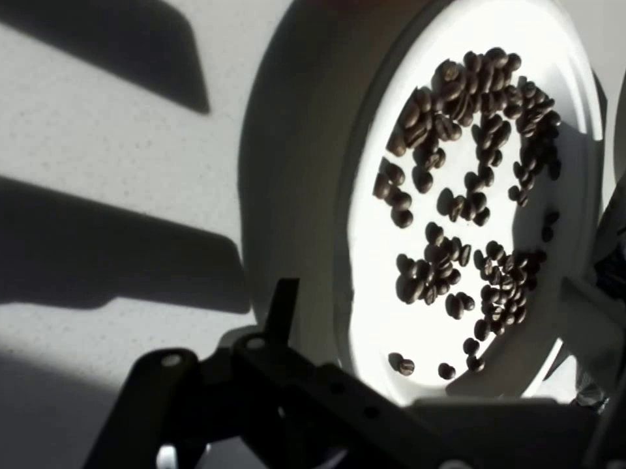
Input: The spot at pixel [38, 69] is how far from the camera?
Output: 11.4 cm
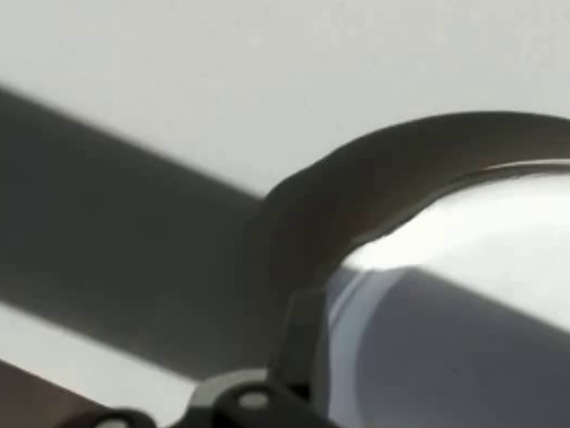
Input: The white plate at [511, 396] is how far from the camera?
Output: 34.0 cm
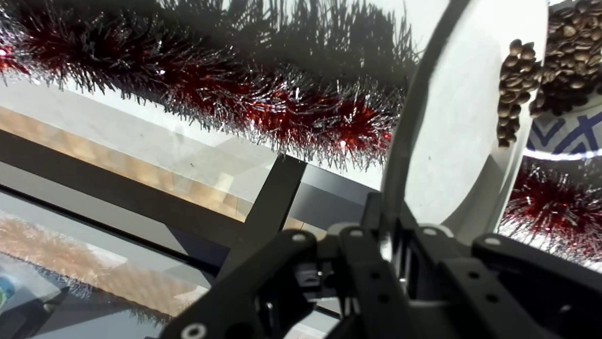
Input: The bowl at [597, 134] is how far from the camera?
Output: 30.8 cm
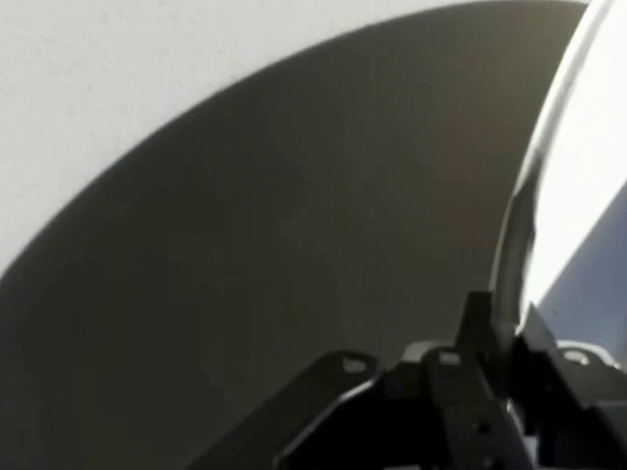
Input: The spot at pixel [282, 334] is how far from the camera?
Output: 23.1 cm
